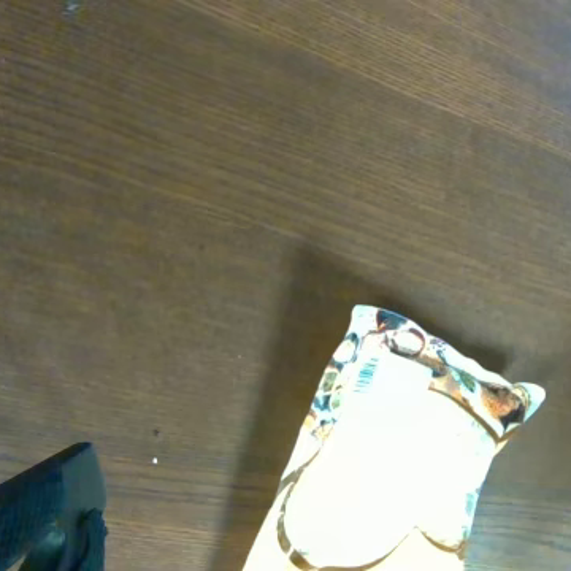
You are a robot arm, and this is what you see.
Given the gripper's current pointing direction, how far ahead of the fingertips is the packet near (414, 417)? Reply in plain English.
Projected onto the approach axis, the distance from the fingertips to the packet near (414, 417) comes to 17.0 cm.
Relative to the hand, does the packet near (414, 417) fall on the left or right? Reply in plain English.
To reach the packet near (414, 417), the hand has to go right.
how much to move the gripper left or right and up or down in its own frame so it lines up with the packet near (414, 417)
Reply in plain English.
To center the packet near (414, 417) on the tool axis, the gripper moves 3.2 cm right and 13.3 cm down.
